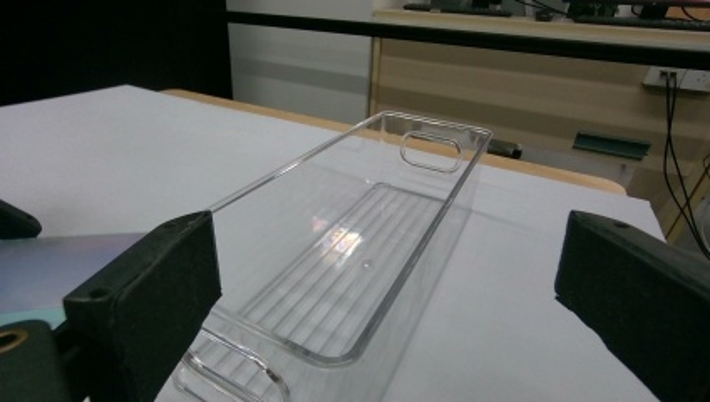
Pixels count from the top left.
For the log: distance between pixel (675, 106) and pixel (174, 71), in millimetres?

It comes to 1742 millimetres.

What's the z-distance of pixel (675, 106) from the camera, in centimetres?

Looks like 111.2 centimetres.

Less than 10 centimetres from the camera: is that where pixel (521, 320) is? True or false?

False.

